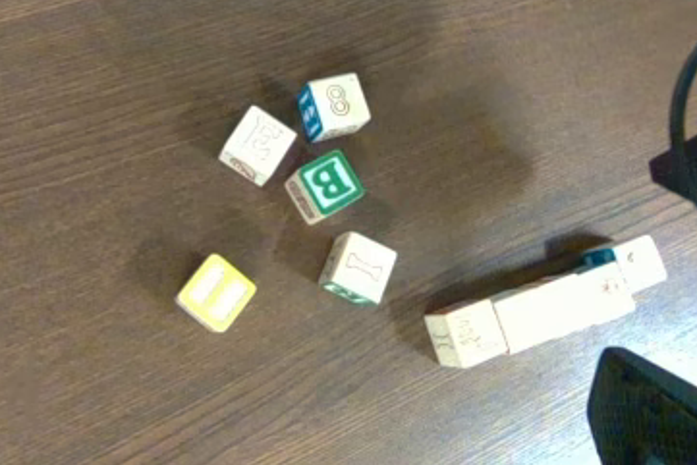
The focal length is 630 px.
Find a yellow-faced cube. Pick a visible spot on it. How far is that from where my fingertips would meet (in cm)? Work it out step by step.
Where the fingertips would meet: pixel (281, 387), depth ≈ 9.5 cm
Yellow-faced cube: pixel (219, 290), depth ≈ 32.2 cm
Ahead = object depth - fingertip depth = 32.2 - 9.5 = 22.7 cm
Right of the fingertips ≈ -3.4 cm
Down from the fingertips ≈ 3.0 cm
Total distance = √(ahead² + right² + down²) = √(22.7² + (-3.4)² + 3.0²) = 23.1 cm
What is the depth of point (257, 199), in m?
0.371
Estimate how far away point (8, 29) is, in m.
0.363
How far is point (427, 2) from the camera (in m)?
0.434
